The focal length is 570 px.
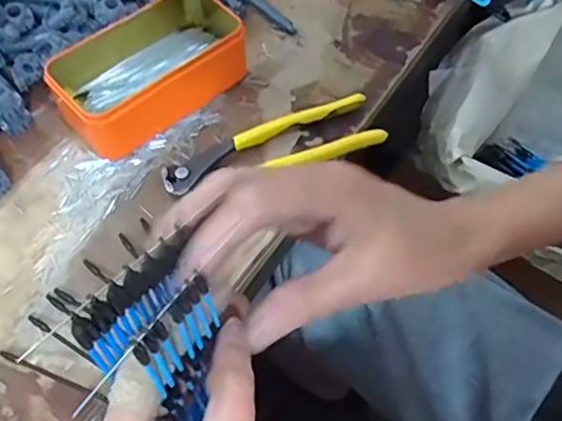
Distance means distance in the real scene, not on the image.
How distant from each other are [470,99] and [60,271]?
372mm

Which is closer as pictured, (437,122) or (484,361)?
(484,361)

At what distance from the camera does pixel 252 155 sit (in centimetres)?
43.2

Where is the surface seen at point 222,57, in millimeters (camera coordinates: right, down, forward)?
(-46, -121, 450)

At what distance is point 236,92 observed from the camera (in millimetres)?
464

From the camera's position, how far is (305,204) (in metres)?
0.240

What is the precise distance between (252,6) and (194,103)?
0.372 feet

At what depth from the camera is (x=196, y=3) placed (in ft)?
1.513

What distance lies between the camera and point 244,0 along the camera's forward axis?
1.643ft

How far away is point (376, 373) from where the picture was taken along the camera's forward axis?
0.473 meters

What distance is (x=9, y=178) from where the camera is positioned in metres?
0.409

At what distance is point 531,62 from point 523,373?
29.9cm

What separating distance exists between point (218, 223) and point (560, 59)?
663 millimetres

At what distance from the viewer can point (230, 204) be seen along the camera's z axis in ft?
0.741

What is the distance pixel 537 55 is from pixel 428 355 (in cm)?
31.8

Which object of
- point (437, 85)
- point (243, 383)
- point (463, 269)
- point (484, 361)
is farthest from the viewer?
point (437, 85)

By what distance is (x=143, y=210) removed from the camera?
0.410m

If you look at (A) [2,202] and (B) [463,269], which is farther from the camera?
(A) [2,202]

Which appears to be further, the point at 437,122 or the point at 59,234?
the point at 437,122

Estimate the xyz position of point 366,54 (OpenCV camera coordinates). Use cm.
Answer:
(7.1, -13.0, 47.6)

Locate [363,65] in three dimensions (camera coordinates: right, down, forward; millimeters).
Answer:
(68, -120, 470)

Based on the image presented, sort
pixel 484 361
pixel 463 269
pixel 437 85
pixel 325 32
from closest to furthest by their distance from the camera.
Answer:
pixel 463 269 → pixel 484 361 → pixel 325 32 → pixel 437 85

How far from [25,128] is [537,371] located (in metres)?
0.440
